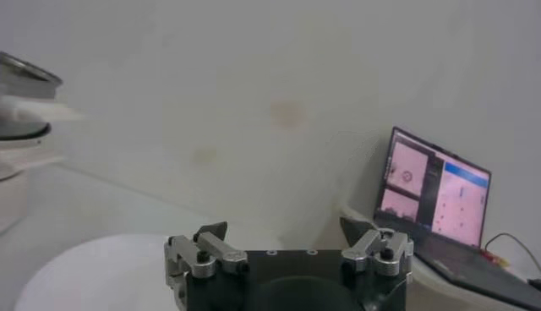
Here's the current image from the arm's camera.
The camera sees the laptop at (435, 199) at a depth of 75.9 cm.
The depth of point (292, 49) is 70.6 cm.
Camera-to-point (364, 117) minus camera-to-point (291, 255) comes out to 60.7 cm.
